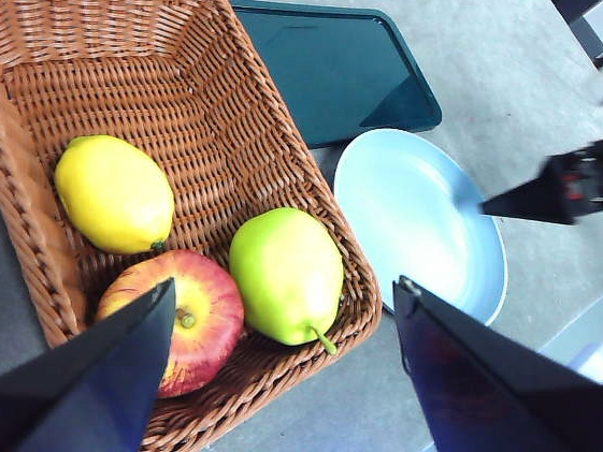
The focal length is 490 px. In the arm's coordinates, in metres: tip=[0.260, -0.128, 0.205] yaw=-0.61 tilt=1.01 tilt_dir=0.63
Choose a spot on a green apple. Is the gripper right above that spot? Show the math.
Green apple: at (286, 263)
Where the gripper would land: (129, 407)
Offset right in the image ≈ 0.059 m
Offset up in the image ≈ 0.067 m
Image right, in the arm's axes = (cos(yaw), sin(yaw)) = (cos(-0.61), sin(-0.61)) = (0.820, -0.573)
Image up, in the arm's axes = (-sin(yaw), cos(yaw)) = (0.573, 0.820)
Move = offset right × image right + offset up × image up = 0.059 × (0.820, -0.573) + 0.067 × (0.573, 0.820) = (0.087, 0.021) m
New position = tip + move = (0.260, -0.128) + (0.087, 0.021) = (0.347, -0.107) m
Length of the move = √(0.087² + 0.021²) = 0.089 m
Lined up (within 0.02 m)? 0.089 ≥ 0.02, so no
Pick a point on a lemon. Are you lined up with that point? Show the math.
Lemon: at (114, 191)
Where the gripper would land: (129, 407)
Offset right in the image ≈ -0.038 m
Offset up in the image ≈ 0.098 m
Image right, in the arm's axes = (cos(yaw), sin(yaw)) = (cos(-0.61), sin(-0.61)) = (0.820, -0.573)
Image up, in the arm's axes = (-sin(yaw), cos(yaw)) = (0.573, 0.820)
Move = offset right × image right + offset up × image up = -0.038 × (0.820, -0.573) + 0.098 × (0.573, 0.820) = (0.025, 0.102) m
New position = tip + move = (0.260, -0.128) + (0.025, 0.102) = (0.285, -0.026) m
Length of the move = √(0.025² + 0.102²) = 0.105 m
Lined up (within 0.02 m)? 0.105 ≥ 0.02, so no
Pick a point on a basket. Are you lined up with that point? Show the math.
Basket: at (59, 54)
Where the gripper would land: (129, 407)
Offset right in the image ≈ -0.090 m
Offset up in the image ≈ 0.221 m
Image right, in the arm's axes = (cos(yaw), sin(yaw)) = (cos(-0.61), sin(-0.61)) = (0.820, -0.573)
Image up, in the arm's axes = (-sin(yaw), cos(yaw)) = (0.573, 0.820)
Move = offset right × image right + offset up × image up = -0.090 × (0.820, -0.573) + 0.221 × (0.573, 0.820) = (0.053, 0.233) m
New position = tip + move = (0.260, -0.128) + (0.053, 0.233) = (0.313, 0.105) m
Length of the move = √(0.053² + 0.233²) = 0.239 m
Lined up (within 0.02 m)? 0.239 ≥ 0.02, so no
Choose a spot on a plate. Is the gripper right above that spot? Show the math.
Plate: at (408, 202)
Where the gripper would land: (129, 407)
Offset right in the image ≈ 0.232 m
Offset up in the image ≈ 0.199 m
Image right, in the arm's axes = (cos(yaw), sin(yaw)) = (cos(-0.61), sin(-0.61)) = (0.820, -0.573)
Image up, in the arm's axes = (-sin(yaw), cos(yaw)) = (0.573, 0.820)
Move = offset right × image right + offset up × image up = 0.232 × (0.820, -0.573) + 0.199 × (0.573, 0.820) = (0.304, 0.030) m
New position = tip + move = (0.260, -0.128) + (0.304, 0.030) = (0.564, -0.098) m
Length of the move = √(0.304² + 0.030²) = 0.305 m
Lined up (within 0.02 m)? 0.305 ≥ 0.02, so no
